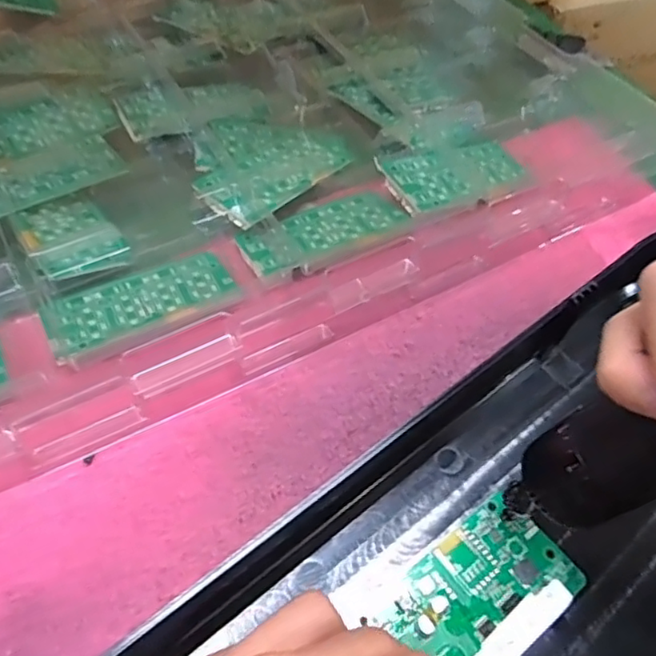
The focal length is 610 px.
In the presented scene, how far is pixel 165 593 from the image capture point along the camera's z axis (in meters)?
0.242

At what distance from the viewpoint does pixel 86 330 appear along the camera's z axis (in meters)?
0.294

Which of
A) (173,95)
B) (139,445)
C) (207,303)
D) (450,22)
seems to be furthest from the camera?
(450,22)

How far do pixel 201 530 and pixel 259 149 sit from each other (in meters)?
0.228

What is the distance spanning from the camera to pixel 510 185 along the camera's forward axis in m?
0.373

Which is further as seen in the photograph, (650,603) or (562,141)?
(562,141)

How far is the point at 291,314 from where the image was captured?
12.37 inches

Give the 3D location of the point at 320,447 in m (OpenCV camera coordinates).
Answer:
(-0.004, 0.055, 0.282)

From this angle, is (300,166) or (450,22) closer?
(300,166)

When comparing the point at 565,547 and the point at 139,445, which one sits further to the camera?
the point at 139,445

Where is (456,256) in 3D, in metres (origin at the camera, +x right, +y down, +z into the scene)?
(0.071, -0.039, 0.335)

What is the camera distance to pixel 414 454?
0.279 metres

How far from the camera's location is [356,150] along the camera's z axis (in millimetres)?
391

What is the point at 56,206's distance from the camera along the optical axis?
1.138 feet

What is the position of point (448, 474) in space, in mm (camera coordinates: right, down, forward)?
(54, 65, 273)

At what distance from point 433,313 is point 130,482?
173 millimetres

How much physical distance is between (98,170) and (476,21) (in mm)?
299

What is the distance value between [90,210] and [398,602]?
264mm

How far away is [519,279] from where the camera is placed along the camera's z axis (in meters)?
0.341

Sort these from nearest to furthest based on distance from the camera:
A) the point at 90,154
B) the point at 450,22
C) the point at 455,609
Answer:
the point at 455,609
the point at 90,154
the point at 450,22

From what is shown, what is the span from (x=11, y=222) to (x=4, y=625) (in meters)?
0.200

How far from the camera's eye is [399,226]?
342 mm

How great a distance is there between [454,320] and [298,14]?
272 mm
